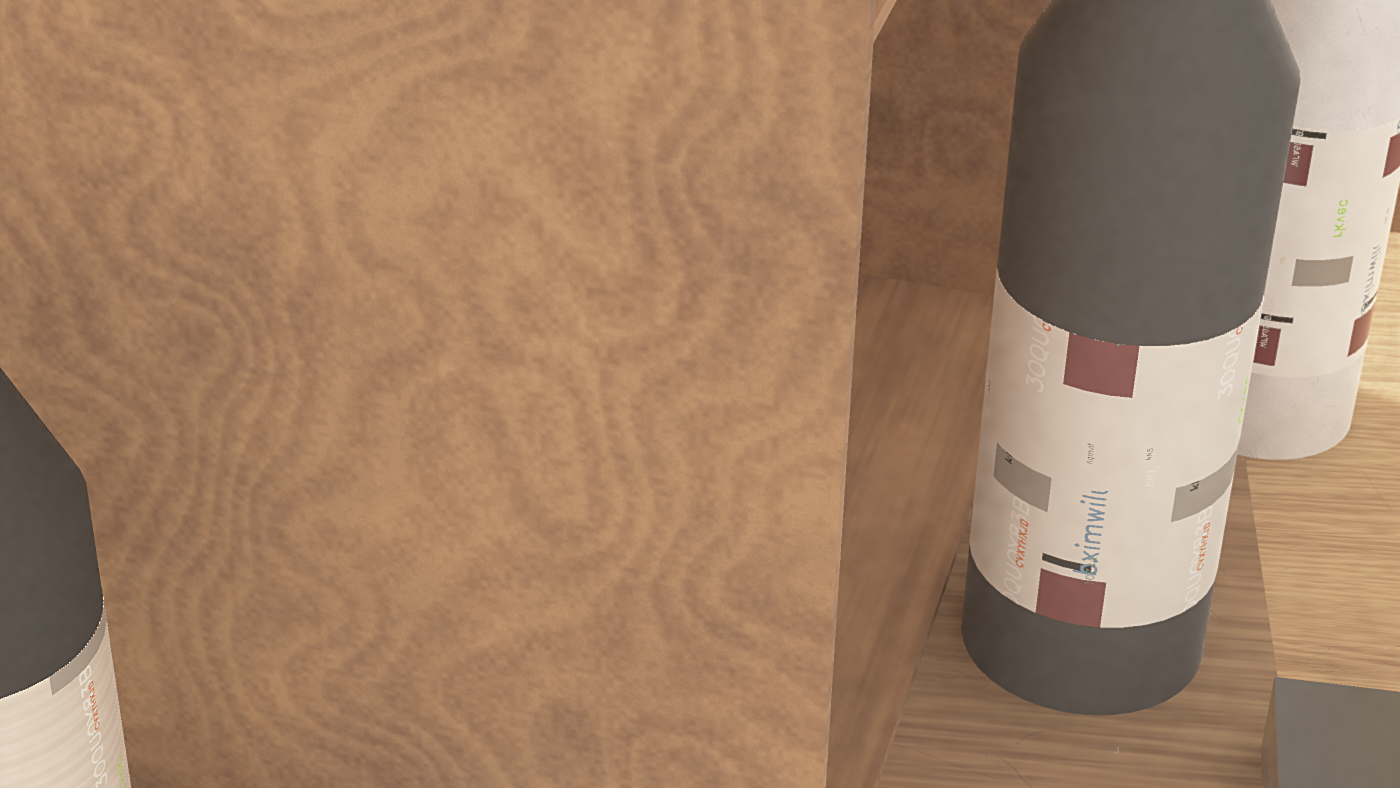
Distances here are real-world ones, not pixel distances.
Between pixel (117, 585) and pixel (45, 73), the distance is 17.4 centimeters.
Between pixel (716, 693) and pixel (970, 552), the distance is 20.1 centimeters.
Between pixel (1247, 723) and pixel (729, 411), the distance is 30.6 centimeters.
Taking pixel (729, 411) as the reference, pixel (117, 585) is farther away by 10.2 centimeters.
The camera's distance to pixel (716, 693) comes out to 72.0 centimeters.
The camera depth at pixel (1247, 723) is 88.2 centimeters.
